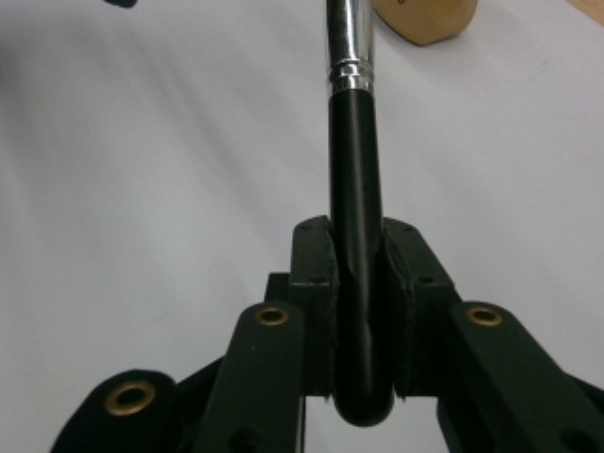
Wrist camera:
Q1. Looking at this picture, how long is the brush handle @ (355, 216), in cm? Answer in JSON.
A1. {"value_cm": 6.9}

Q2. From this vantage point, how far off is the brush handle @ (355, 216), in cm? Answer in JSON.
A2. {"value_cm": 8.3}

